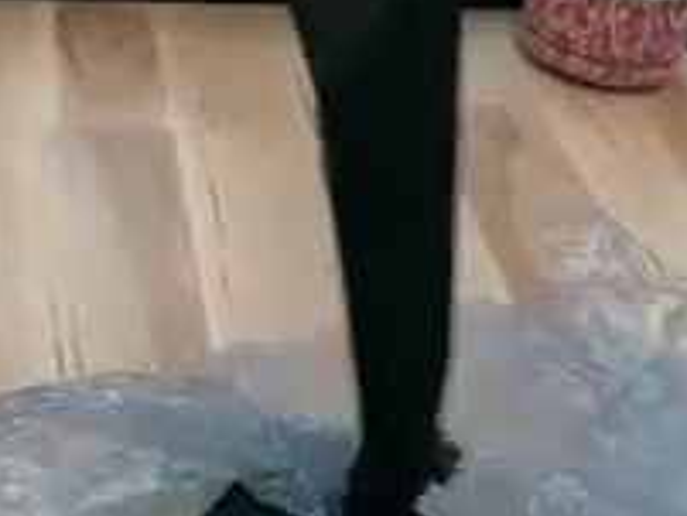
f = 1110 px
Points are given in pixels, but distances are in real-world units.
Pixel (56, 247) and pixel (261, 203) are 0.065 metres apart.
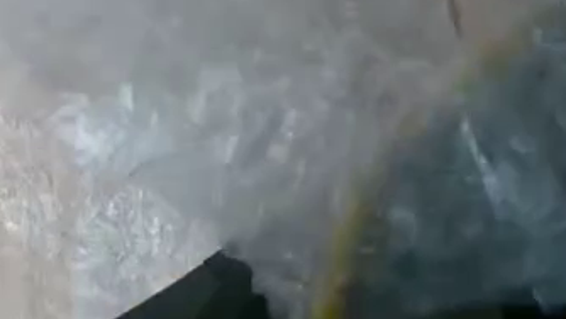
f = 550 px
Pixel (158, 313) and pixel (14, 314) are 0.120 metres apart.
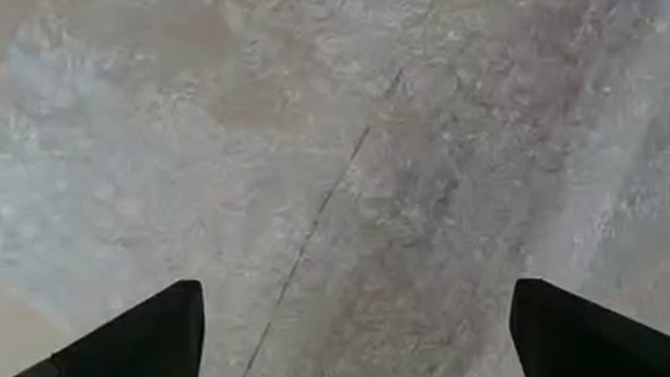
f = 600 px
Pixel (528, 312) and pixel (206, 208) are 0.119 metres apart.
